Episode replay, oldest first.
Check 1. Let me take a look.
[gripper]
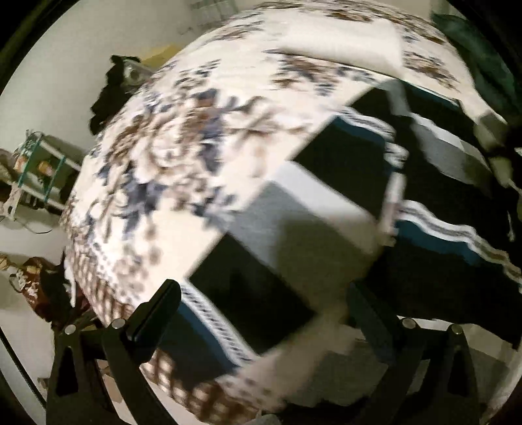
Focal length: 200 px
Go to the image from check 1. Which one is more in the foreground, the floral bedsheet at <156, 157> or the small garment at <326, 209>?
small garment

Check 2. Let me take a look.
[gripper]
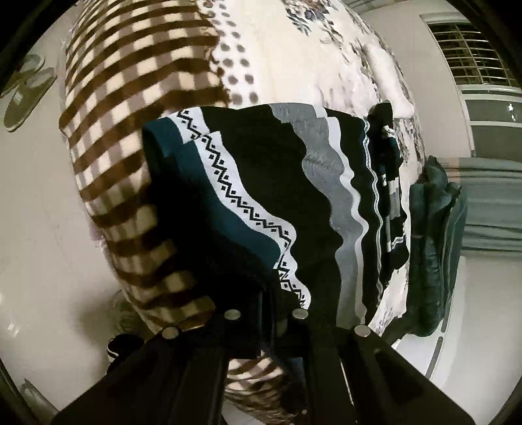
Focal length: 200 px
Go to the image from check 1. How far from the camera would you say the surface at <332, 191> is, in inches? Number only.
7.7

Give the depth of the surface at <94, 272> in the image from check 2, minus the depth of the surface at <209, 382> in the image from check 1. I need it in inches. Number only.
9.4

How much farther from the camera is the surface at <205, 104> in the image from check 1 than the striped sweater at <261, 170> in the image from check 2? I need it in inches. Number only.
5.0

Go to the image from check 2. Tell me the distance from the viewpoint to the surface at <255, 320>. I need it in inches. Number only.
3.0

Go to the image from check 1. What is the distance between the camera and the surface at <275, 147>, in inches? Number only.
9.0

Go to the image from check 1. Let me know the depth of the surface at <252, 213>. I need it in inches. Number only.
8.2

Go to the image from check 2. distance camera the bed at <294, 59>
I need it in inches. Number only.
7.7

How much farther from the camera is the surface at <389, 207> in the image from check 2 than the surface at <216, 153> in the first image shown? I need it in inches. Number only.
5.6

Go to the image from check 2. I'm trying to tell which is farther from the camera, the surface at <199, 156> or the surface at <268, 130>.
surface at <268, 130>

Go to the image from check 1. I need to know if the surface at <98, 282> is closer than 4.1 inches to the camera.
Nope.

